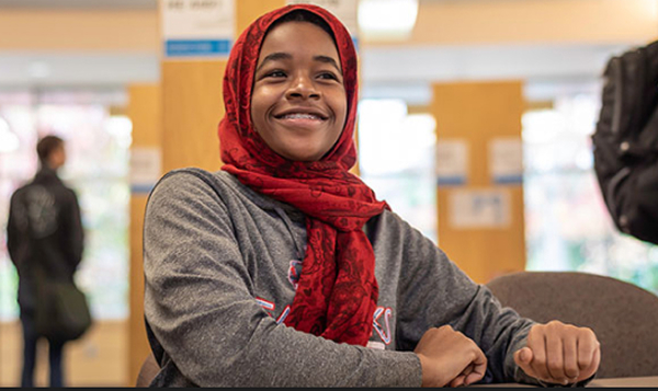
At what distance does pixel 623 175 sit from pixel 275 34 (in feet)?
2.55

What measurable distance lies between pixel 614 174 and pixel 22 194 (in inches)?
173

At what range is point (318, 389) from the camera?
2.37 ft

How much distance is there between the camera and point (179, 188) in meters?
1.37

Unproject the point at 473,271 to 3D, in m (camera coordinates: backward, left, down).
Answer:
(-5.56, -1.12, 0.59)

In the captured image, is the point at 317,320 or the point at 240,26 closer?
the point at 317,320

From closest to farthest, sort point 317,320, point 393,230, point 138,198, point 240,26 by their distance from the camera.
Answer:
point 317,320, point 393,230, point 240,26, point 138,198

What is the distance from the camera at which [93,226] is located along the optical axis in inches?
360

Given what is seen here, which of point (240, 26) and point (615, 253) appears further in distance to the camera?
point (615, 253)

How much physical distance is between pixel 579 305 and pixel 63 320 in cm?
351

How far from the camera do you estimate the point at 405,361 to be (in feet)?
4.00

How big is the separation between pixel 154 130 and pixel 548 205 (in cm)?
606

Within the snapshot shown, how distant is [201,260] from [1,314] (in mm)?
8513

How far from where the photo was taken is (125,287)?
9.10m

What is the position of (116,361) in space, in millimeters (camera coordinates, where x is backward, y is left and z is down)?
(-8227, 2433, 1911)

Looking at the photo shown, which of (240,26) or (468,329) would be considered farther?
(240,26)

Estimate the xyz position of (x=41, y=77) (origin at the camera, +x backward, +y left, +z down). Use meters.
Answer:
(-8.82, 3.54, -1.46)

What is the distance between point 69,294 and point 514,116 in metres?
3.45

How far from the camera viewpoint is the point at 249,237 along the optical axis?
1.41 metres

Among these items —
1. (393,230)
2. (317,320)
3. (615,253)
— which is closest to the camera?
(317,320)

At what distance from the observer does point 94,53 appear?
24.9ft

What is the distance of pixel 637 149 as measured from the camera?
118cm

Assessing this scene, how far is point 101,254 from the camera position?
9102 millimetres
